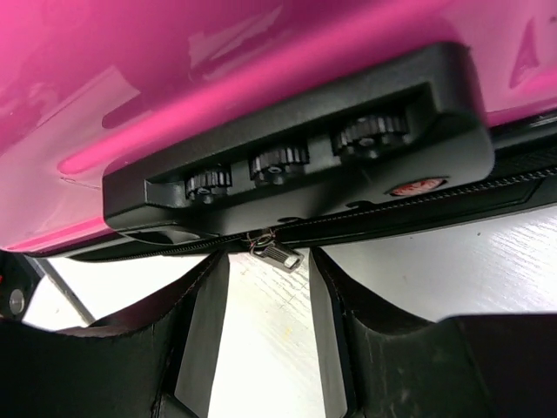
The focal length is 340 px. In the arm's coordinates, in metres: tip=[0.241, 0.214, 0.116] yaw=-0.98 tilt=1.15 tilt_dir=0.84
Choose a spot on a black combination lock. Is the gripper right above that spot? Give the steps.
Black combination lock: pixel (287, 161)
Spot straight below the gripper: (267, 255)
Error right in the picture ≈ 0.049 m
Error up in the picture ≈ 0.010 m
Picture right, in the arm's axes = (cos(yaw), sin(yaw)) = (cos(-0.98), sin(-0.98)) = (0.557, -0.830)
Picture up, in the arm's axes = (-sin(yaw), cos(yaw)) = (0.830, 0.557)
Move = error right * picture right + error up * picture up = 0.049 * (0.557, -0.830) + 0.010 * (0.830, 0.557) = (0.036, -0.035) m
New position = tip + move = (0.241, 0.214) + (0.036, -0.035) = (0.277, 0.179) m
Distance to move = sqrt(0.036^2 + (-0.035)^2) = 0.050 m
Lined up (within 0.02 m)? 0.050 >= 0.02, so no
